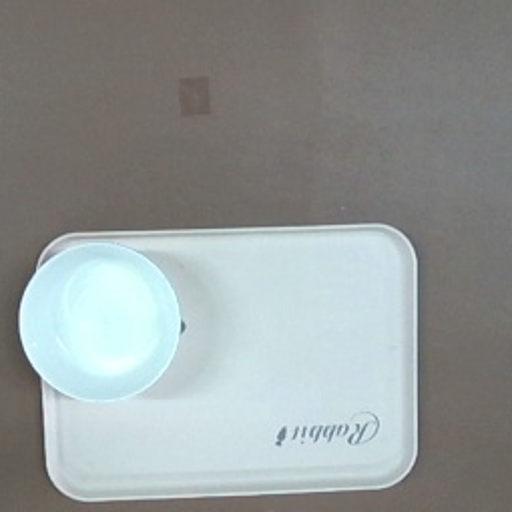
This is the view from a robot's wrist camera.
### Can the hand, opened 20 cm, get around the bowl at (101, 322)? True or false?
True

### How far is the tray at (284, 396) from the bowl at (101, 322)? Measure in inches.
6.4 in

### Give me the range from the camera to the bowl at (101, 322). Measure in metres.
0.615 m

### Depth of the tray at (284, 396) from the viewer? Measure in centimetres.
64.3 cm

